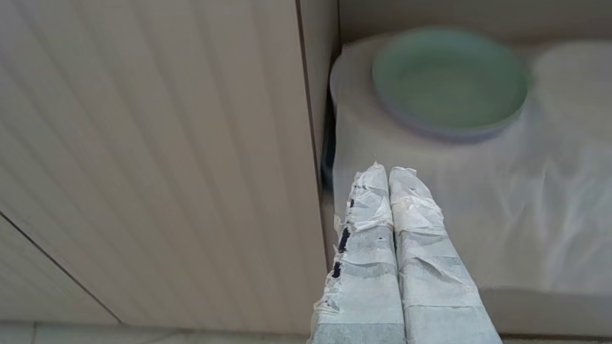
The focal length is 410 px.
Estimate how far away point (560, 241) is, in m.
0.480
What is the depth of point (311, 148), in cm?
37.4
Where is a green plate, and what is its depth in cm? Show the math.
Location: (448, 76)
Edge pixels: (375, 59), (522, 105)
Span in pixels = √((522 - 375)² + (105 - 59)²) = 154 px
Real span ≈ 18.8 cm
Distance = focal length · real span / span in pixels = 410 · 18.8 / 154 = 50.1 cm
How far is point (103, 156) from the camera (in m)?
0.390
